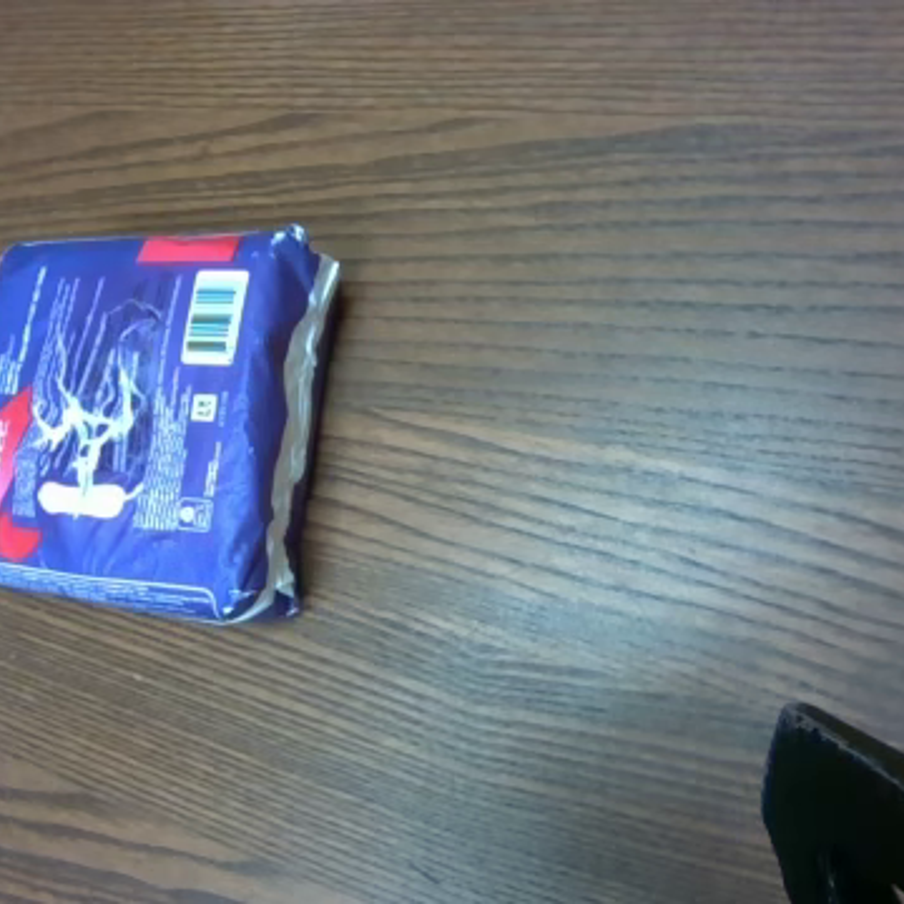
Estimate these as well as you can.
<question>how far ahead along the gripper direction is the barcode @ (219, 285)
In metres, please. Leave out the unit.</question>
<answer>0.193</answer>
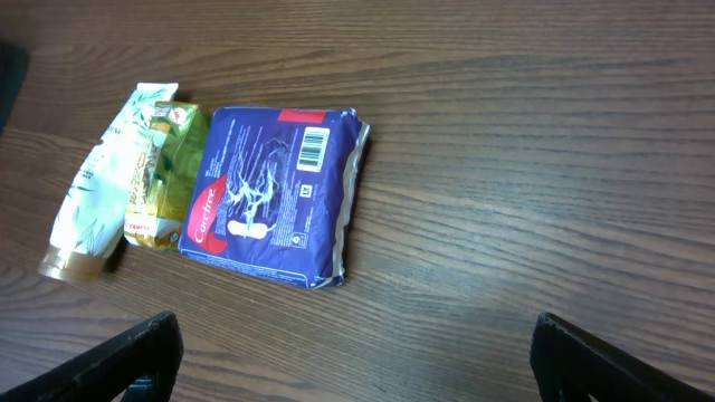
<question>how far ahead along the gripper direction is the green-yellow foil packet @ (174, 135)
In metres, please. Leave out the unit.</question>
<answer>0.234</answer>
